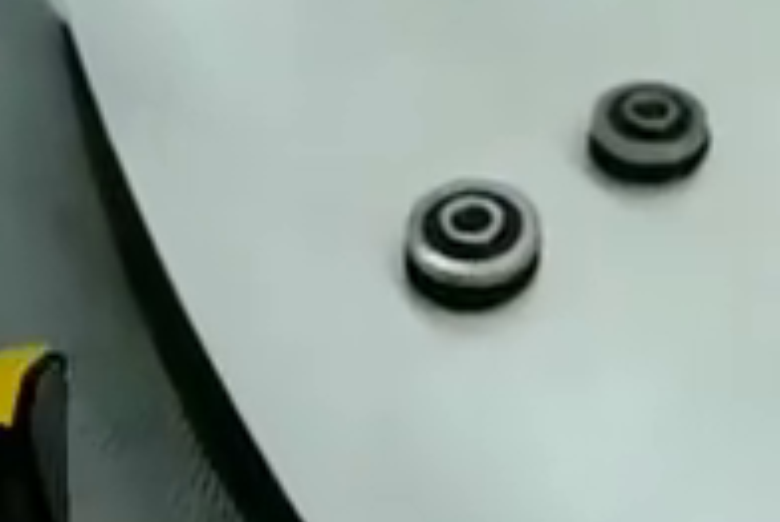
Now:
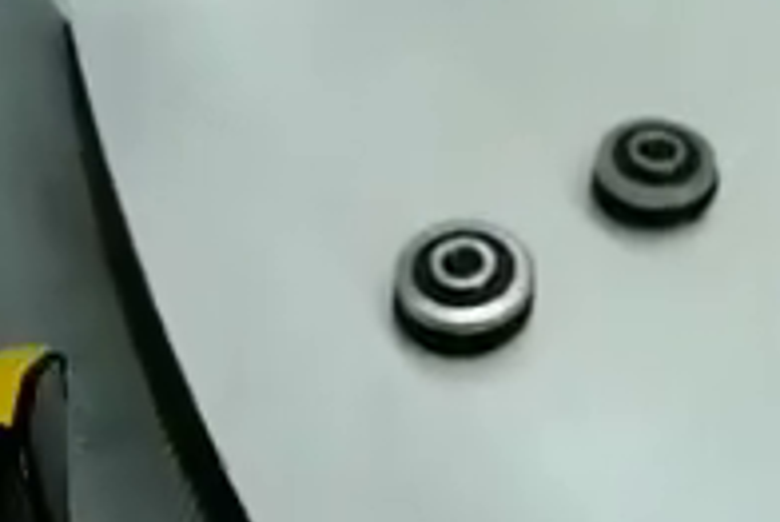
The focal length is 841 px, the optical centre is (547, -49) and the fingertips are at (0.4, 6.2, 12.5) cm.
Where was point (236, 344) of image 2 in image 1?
[254, 312]
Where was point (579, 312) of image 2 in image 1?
[583, 269]
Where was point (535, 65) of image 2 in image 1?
[518, 47]
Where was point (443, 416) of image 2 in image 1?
[457, 374]
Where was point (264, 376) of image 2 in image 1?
[284, 339]
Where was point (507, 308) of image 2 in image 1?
[515, 262]
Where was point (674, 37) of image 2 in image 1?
[657, 11]
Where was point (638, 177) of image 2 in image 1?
[633, 134]
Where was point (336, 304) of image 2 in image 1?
[347, 268]
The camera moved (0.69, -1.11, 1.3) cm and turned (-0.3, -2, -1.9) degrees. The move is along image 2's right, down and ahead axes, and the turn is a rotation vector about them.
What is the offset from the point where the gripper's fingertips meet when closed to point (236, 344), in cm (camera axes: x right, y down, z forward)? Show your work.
In image 1: (254, 312)
Lens distortion: too large to triangulate
Depth ≈ 22.4 cm
Right of the camera ≈ -9.5 cm
Down from the camera ≈ 12.0 cm
From the fingertips = (right, down, depth) - fingertips = (-9.5, 12.0, 22.4) - (0.4, 6.2, 12.5) = (-9.9, 5.8, 9.9) cm
Would closing now pinch that exact spot? no
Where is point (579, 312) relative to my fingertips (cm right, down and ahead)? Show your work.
In image 1: (583, 269)
Lens distortion: too large to triangulate
Depth ≈ 24.4 cm
Right of the camera ≈ 1.0 cm
Down from the camera ≈ 11.2 cm
From the fingertips = (right, down, depth) - fingertips = (1.0, 11.2, 24.4) - (0.4, 6.2, 12.5) = (0.6, 5.0, 11.9) cm
Would closing now pinch that exact spot? no
